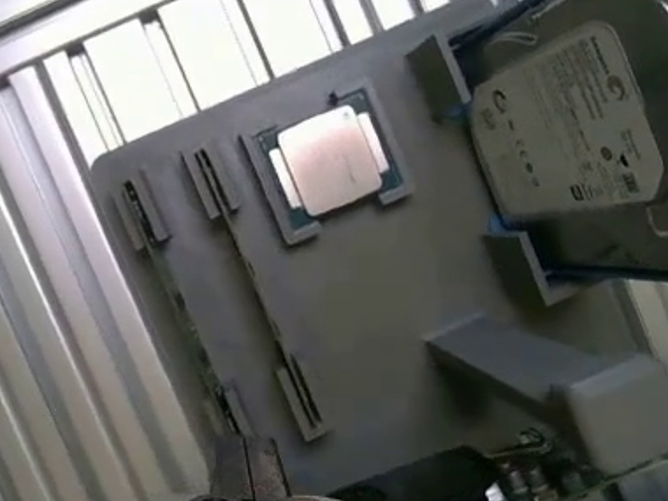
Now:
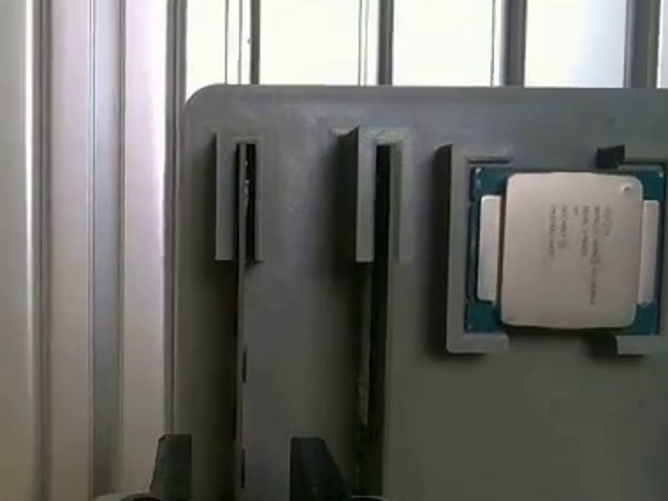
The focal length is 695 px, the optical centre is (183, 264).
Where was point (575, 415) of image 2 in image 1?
[384, 248]
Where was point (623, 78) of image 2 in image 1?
[329, 45]
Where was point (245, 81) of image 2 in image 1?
[119, 143]
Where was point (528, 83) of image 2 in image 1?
[276, 73]
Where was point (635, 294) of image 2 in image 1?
[376, 167]
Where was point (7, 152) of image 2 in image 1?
[4, 242]
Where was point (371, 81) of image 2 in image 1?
[188, 113]
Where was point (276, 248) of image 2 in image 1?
[174, 229]
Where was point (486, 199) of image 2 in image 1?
[271, 153]
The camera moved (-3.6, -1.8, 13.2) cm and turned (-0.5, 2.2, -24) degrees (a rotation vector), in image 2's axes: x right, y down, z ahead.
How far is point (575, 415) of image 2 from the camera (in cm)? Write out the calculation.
In image 1: (384, 248)
Lens distortion: small
Without the rotation = (384, 248) rotated by (0.5, -2.2, 24) degrees = (347, 319)
Parallax in x = 347 - 575 = -228 px
Pixels from centre = 347 - 183 = 164 px
Depth = (focal length × move right - pixels from centre × move ahead) / parallax = (695 × (-3.6) - 164 × 13.2) / (-228) = (-2502 - 2164.8) / (-228) = -4666.8 / (-228) = 20.5 cm
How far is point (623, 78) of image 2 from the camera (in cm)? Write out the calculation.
In image 1: (329, 45)
Lens distortion: small
Without the rotation = (329, 45) rotated by (0.5, -2.2, 24) degrees = (379, 113)
Parallax in x = 379 - 623 = -244 px
Pixels from centre = 379 - 183 = 196 px
Depth = (focal length × move right - pixels from centre × move ahead) / parallax = (695 × (-3.6) - 196 × 13.2) / (-244) = (-2502 - 2587.2) / (-244) = -5089.2 / (-244) = 20.9 cm
